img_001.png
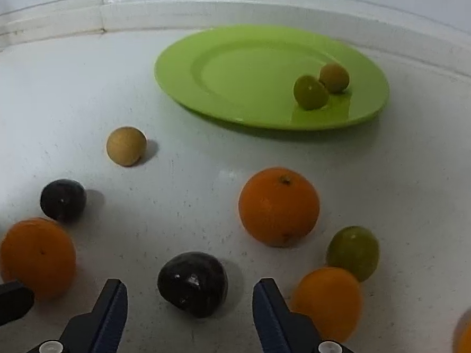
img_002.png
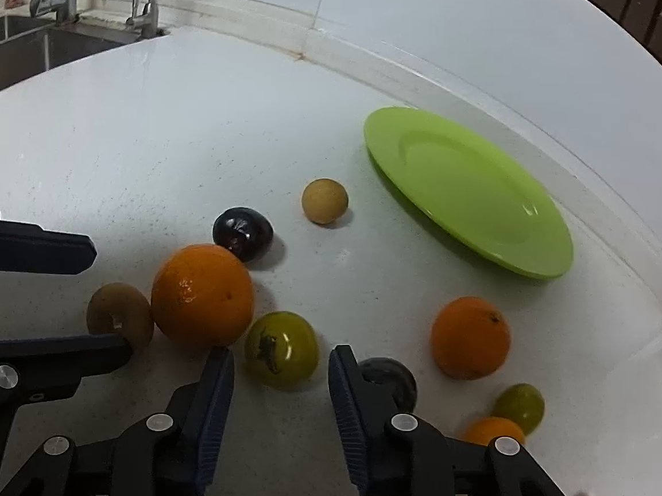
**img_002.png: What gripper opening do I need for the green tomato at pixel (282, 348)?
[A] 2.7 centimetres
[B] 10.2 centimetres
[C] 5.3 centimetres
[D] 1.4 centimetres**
[A] 2.7 centimetres

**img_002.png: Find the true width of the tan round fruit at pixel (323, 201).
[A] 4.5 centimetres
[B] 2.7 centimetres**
[B] 2.7 centimetres

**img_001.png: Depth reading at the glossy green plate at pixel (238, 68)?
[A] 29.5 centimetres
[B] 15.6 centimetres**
[A] 29.5 centimetres

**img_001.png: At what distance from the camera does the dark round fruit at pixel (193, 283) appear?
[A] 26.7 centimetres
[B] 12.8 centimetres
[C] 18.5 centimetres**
[B] 12.8 centimetres

